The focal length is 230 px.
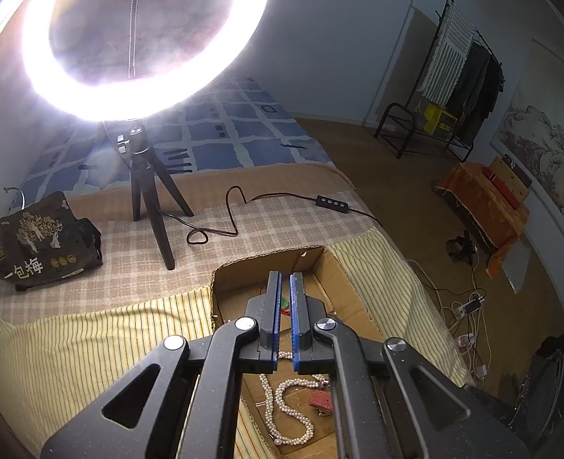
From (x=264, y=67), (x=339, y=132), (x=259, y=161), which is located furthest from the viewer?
(x=339, y=132)

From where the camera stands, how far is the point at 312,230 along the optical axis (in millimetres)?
420

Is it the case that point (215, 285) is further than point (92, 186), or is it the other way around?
point (92, 186)

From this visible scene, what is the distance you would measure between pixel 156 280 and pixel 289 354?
212 millimetres

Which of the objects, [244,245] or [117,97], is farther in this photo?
[244,245]

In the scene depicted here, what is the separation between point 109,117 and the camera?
165mm

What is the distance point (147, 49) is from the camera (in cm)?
13.4

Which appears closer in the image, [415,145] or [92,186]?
[92,186]

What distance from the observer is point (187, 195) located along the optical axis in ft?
1.352

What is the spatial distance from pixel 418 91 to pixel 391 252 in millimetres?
1629

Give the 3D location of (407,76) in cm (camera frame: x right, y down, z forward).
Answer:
(117.9, -142.0, 154.3)

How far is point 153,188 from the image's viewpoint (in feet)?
0.842

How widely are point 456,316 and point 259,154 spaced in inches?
39.05

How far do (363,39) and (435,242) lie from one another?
152.9 centimetres

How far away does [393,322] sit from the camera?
1.041 ft

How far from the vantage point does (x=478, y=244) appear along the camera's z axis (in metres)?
1.101

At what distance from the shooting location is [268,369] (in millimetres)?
67

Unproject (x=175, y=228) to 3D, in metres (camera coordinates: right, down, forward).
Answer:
(-0.181, 0.000, 0.359)

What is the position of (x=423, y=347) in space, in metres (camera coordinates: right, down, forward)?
(0.239, 0.203, 0.295)

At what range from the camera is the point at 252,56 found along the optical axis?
114.4 cm

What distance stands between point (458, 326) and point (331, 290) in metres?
0.797

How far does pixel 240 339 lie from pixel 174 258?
0.297 m

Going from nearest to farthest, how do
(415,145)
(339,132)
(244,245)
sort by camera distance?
1. (244,245)
2. (339,132)
3. (415,145)
